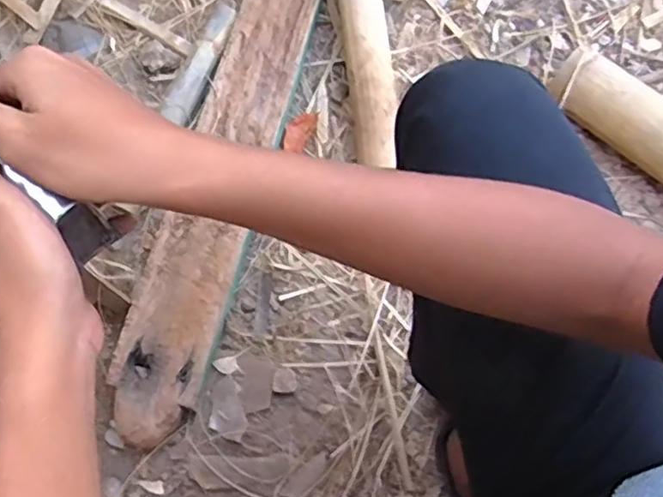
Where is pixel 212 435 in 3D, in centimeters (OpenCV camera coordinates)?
(-14.2, 21.8, 73.3)

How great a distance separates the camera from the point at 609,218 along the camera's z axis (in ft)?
1.091

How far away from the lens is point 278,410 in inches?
29.57

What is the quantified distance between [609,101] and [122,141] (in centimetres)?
72.0

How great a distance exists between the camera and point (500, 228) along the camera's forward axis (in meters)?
0.312

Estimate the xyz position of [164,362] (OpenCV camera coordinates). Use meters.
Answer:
(-0.199, 0.133, 0.728)

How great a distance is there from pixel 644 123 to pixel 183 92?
0.605m

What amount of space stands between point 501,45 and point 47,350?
33.74 inches

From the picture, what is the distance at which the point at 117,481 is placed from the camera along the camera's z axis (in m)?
0.717

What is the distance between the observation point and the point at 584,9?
96.3cm

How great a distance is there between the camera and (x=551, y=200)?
12.86 inches

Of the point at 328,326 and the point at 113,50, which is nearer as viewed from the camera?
the point at 328,326

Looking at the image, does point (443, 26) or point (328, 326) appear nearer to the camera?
point (328, 326)

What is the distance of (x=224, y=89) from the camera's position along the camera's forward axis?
855mm

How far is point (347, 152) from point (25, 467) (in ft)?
2.134

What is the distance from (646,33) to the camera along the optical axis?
37.29 inches

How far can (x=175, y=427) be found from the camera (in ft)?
2.378

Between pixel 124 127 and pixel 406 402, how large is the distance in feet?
1.843

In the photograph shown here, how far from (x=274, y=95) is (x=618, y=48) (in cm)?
52.7

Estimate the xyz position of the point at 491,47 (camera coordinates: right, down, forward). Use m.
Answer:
(0.240, -0.308, 0.951)
